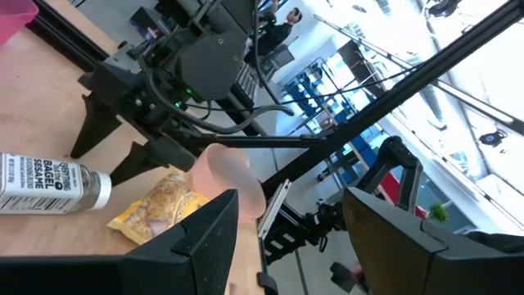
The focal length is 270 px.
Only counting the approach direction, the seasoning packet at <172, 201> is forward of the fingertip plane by 0.219 m.
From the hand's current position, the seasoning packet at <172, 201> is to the left.
